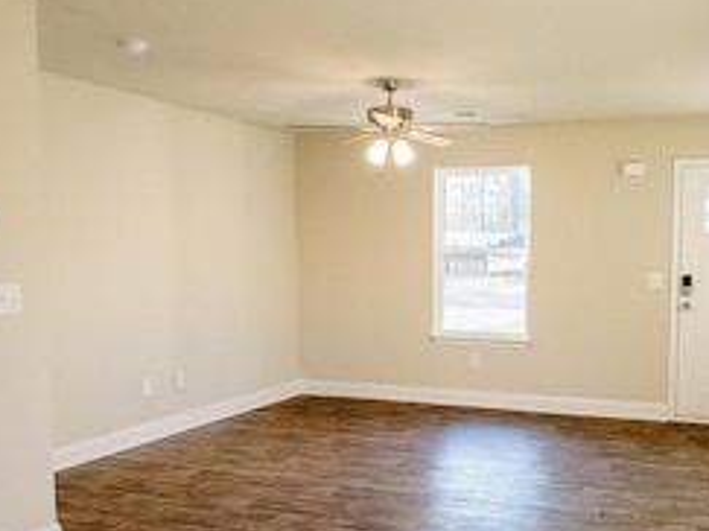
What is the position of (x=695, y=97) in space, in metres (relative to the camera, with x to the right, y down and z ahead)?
(2.29, -1.12, 4.75)

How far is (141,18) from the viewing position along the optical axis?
3.68 meters

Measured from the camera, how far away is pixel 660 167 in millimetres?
5470

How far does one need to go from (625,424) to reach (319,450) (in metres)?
2.34

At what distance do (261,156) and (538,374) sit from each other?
116 inches

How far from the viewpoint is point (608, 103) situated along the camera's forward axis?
5050 mm

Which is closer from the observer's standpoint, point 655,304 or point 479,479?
point 479,479

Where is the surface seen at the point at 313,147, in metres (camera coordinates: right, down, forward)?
(-0.29, -1.02, 6.88)

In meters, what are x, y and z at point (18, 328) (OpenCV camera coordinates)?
(-1.33, 0.28, 3.39)

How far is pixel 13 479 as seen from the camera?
11.0 ft

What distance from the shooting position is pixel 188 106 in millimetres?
5767

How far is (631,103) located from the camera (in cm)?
502

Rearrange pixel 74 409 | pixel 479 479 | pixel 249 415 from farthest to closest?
pixel 249 415, pixel 74 409, pixel 479 479

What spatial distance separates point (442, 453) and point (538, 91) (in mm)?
2422

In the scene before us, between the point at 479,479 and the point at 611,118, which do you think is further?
the point at 611,118

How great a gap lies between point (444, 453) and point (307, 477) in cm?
92

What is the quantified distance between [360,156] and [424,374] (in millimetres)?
1969

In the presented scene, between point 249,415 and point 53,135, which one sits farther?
point 249,415

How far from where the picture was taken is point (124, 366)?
5342mm

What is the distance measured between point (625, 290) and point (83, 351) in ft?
12.6

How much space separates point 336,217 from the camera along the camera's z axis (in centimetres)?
681

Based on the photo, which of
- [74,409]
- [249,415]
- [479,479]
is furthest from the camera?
[249,415]

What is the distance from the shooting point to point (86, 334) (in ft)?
16.7
